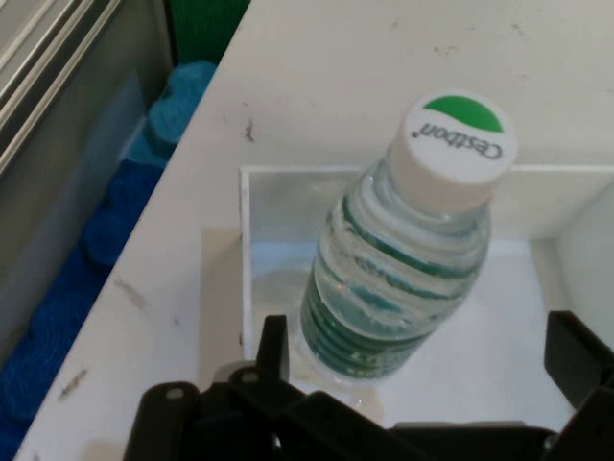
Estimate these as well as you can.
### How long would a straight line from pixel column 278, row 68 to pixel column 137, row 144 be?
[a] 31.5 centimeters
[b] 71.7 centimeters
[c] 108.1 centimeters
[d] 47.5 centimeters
a

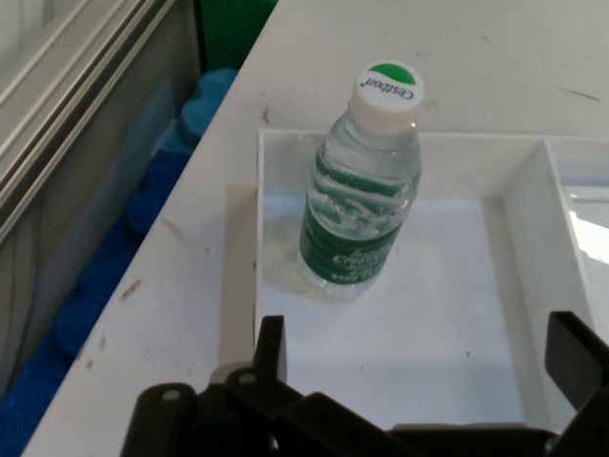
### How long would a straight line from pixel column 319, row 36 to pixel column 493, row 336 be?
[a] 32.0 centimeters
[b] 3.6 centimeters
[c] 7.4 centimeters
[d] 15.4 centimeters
a

